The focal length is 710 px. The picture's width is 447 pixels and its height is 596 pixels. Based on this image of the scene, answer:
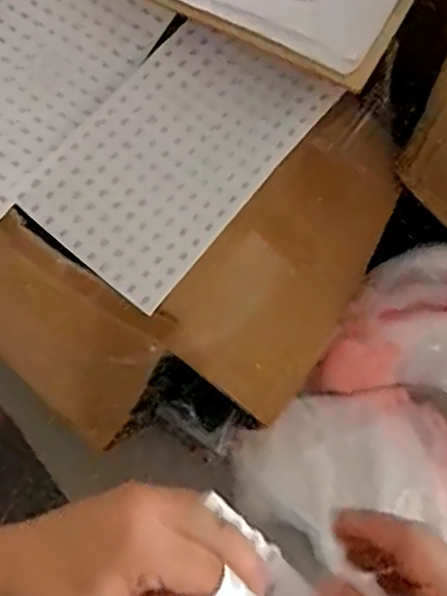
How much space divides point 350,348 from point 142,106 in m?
0.241

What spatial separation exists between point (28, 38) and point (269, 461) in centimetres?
37.1

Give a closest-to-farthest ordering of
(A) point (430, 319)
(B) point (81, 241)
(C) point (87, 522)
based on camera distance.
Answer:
(C) point (87, 522) < (B) point (81, 241) < (A) point (430, 319)

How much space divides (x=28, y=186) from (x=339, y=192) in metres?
0.209

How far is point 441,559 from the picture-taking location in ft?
1.185

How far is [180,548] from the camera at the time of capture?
34.8cm

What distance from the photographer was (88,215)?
1.477 ft

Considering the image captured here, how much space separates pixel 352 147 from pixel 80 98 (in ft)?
0.625

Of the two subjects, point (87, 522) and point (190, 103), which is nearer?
point (87, 522)

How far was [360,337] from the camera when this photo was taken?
0.554 meters

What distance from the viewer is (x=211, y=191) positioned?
450 millimetres

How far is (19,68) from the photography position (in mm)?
491

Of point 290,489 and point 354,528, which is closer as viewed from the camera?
point 354,528

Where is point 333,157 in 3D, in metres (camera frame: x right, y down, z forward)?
(0.075, -0.097, 0.483)

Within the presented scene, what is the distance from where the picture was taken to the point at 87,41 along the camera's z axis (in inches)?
19.34

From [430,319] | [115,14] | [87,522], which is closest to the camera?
[87,522]

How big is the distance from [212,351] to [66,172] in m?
0.152

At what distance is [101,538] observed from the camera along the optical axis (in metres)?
0.349

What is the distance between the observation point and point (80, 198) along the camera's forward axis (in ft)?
1.488

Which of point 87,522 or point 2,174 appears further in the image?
point 2,174

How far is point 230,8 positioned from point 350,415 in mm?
336

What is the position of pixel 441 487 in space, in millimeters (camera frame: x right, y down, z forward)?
(172, 148, 579)

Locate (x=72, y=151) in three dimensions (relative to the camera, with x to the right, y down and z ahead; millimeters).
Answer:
(-100, -97, 465)
